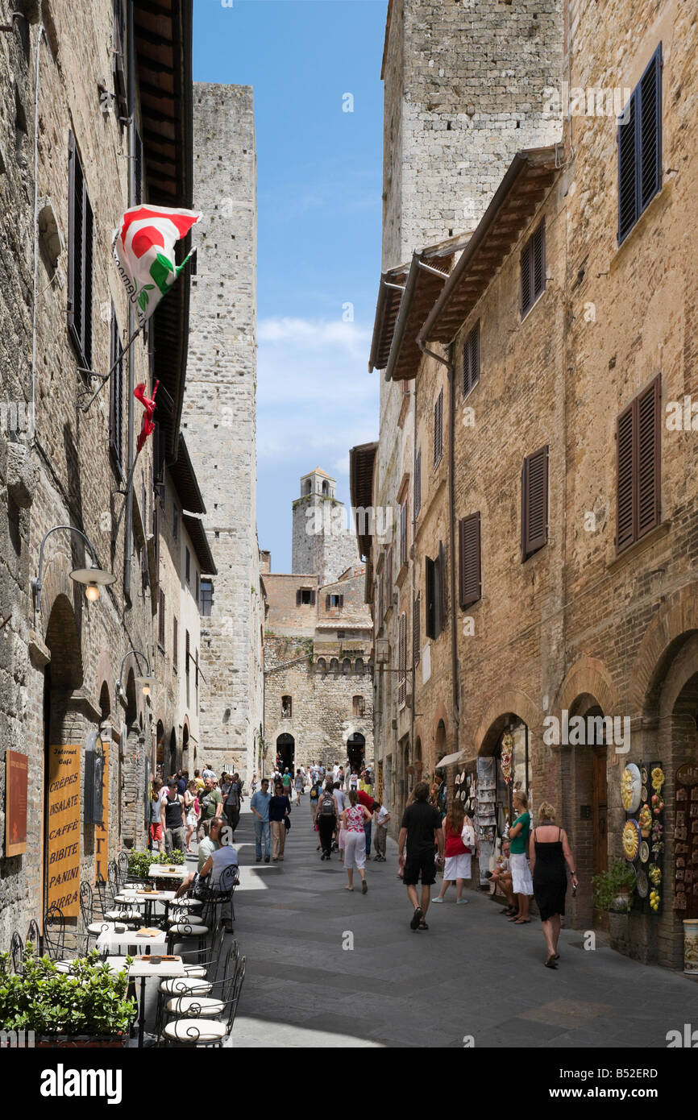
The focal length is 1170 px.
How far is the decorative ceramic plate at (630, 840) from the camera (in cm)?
1041.4
